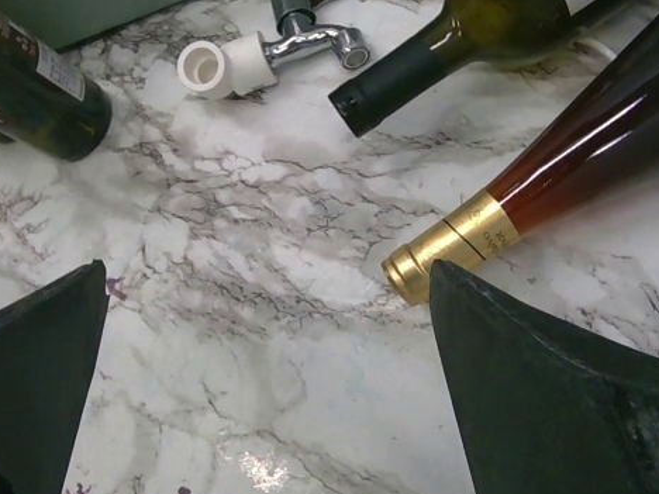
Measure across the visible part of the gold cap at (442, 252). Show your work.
Physical size ≈ 6.2 cm
Edge pixels: (392, 286), (504, 212)
Apparent size = √((504 - 392)² + (286 - 212)²) = 134 px
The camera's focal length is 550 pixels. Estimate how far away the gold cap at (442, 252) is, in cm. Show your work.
Distance = focal length · physical size / apparent size = 550 · 6.2 / 134 = 25.4 cm
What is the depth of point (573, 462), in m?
0.073
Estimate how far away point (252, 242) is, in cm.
35.9
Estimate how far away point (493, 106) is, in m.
0.321
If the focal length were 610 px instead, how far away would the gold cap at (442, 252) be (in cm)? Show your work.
Distance = focal length · physical size / apparent size = 610 · 6.2 / 134 = 28.2 cm
